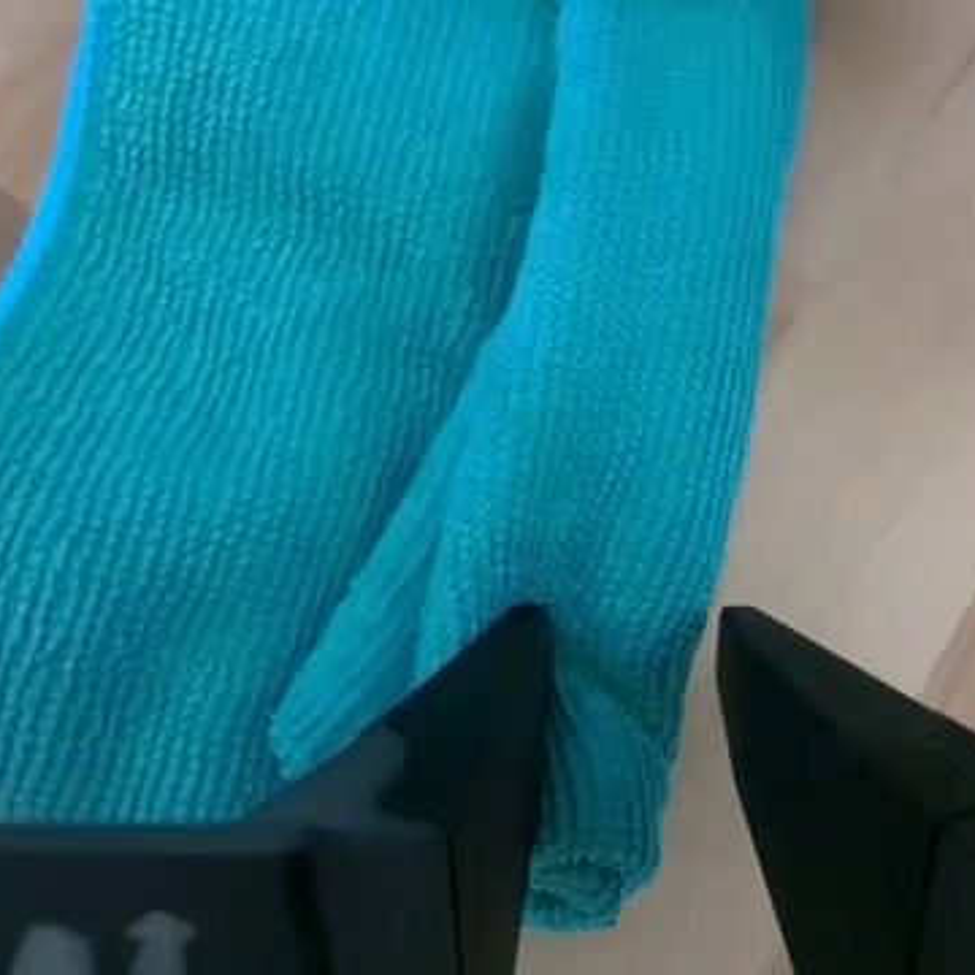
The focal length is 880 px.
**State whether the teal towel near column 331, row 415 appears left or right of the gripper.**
left

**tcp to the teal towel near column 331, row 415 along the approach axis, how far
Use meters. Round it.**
0.01 meters

